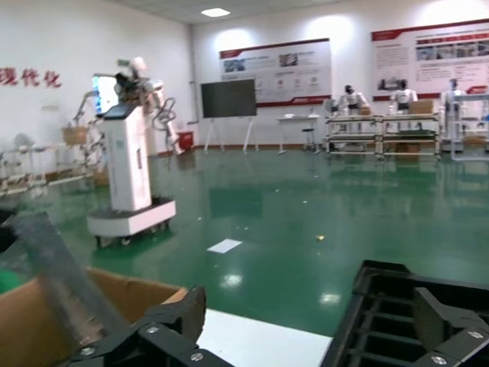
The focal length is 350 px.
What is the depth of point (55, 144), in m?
5.380
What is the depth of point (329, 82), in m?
7.538
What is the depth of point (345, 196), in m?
4.138
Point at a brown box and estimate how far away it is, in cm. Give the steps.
Position in the image: (422, 107)
Opposite edges: (409, 107), (433, 107)
Size in pixels = 433 − 409 = 24 px
True size ≈ 40.9 cm
Distance = focal length × true size / size in pixels = 350 × 40.9 / 24 = 596.5 cm
